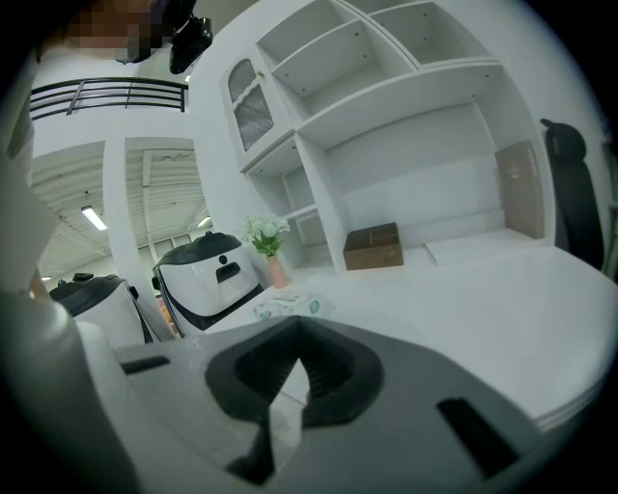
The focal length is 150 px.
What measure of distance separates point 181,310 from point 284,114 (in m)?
0.982

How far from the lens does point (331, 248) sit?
1.495ft

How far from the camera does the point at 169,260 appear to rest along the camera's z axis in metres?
0.596

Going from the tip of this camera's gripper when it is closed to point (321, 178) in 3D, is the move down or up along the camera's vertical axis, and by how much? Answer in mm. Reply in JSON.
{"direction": "up", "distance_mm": 279}

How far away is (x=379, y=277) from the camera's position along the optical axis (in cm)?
38.7

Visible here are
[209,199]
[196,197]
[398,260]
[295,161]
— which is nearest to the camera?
[398,260]

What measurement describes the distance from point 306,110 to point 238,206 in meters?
0.768

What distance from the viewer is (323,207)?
1.425 feet

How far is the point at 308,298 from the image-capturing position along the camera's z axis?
315 mm

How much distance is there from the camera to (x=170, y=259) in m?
0.600

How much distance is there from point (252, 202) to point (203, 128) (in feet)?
4.183

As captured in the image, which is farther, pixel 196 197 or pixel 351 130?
pixel 196 197

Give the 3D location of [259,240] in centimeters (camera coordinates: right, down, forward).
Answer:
(-15.9, -1.8, 48.8)

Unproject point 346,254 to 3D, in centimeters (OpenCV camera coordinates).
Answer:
(13.9, 2.8, 48.6)

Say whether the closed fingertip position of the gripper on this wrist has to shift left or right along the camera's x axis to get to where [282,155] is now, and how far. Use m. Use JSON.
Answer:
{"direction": "left", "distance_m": 0.079}

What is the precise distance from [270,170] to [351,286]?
22.15 inches

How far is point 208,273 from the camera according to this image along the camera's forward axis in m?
0.647

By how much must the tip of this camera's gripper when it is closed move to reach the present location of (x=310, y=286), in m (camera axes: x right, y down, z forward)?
(0.024, 0.080, 0.367)

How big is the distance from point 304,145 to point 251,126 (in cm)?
25.0

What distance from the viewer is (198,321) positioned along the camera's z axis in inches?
23.00

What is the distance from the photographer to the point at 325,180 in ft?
1.591

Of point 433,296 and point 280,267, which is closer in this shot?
point 433,296

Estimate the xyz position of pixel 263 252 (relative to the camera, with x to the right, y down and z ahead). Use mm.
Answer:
(-151, 22, 510)

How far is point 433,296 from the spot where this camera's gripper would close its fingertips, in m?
0.291

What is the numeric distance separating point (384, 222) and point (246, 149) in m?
0.630

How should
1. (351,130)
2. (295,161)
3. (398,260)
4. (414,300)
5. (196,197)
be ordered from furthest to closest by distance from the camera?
(196,197) → (295,161) → (351,130) → (398,260) → (414,300)

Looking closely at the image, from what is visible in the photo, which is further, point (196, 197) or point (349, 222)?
point (196, 197)
